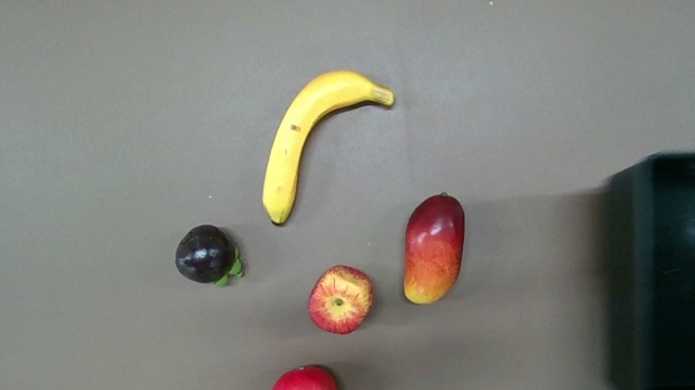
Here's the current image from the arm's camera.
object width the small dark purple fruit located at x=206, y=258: 6.1 cm
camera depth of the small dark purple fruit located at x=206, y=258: 51.0 cm
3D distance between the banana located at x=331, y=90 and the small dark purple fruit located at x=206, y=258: 21.9 cm
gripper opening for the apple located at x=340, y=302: 6.2 cm
